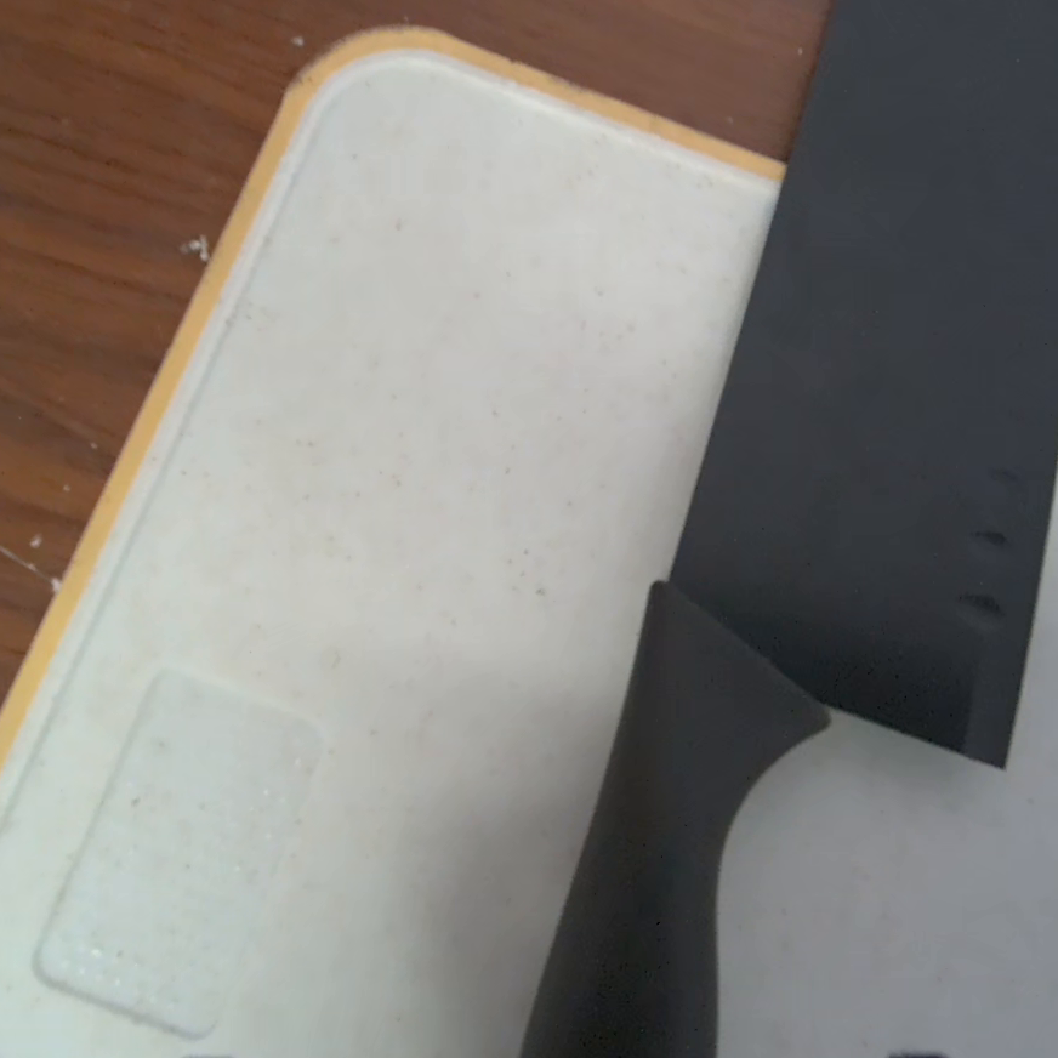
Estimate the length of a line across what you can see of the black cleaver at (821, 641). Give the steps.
Actual size ≈ 7.0 cm
Edge pixels: (650, 593), (1018, 697)
Apparent size = √((1018 − 650)² + (697 − 593)²) = 382 px
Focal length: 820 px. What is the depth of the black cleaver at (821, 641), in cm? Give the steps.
Depth = focal length × actual size ÷ apparent size = 820 × 7.0 ÷ 382 = 15.0 cm
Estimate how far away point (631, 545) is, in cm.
15.5
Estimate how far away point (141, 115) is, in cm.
17.2
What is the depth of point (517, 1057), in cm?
13.7
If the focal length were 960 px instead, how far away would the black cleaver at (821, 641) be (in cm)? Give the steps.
Depth = focal length × actual size ÷ apparent size = 960 × 7.0 ÷ 382 = 17.6 cm
